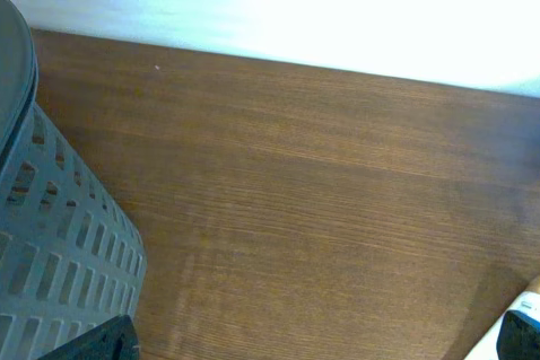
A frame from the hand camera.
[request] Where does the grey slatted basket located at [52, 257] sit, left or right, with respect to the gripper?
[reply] left
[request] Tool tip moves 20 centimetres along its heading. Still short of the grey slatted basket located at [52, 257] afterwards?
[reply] no
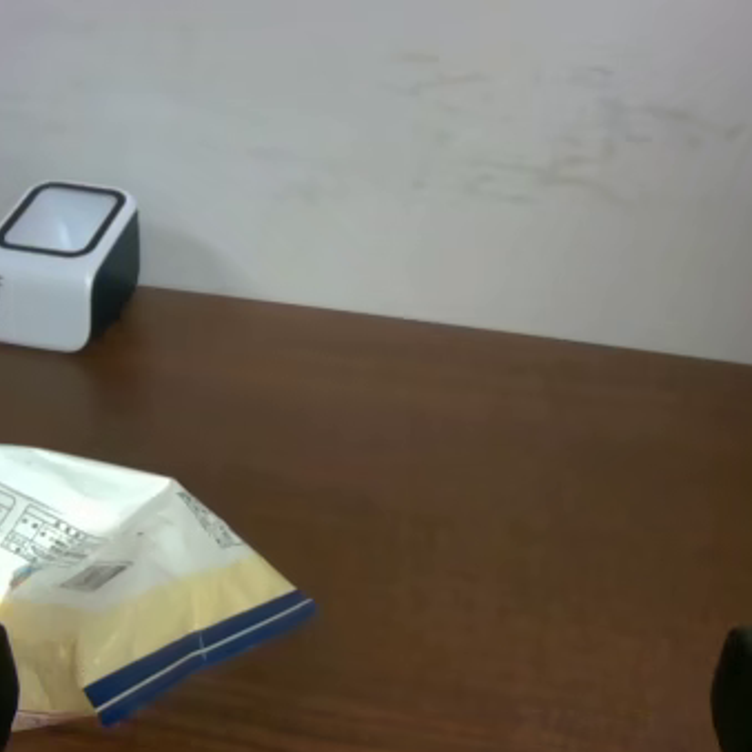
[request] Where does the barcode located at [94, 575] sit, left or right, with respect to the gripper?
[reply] left
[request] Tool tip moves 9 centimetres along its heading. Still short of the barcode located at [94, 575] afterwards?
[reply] yes
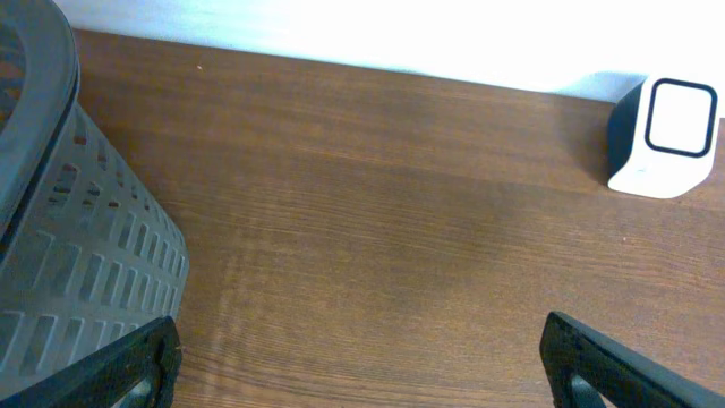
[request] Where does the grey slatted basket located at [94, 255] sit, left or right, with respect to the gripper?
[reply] left
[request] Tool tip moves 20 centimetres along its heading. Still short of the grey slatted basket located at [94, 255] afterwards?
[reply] no
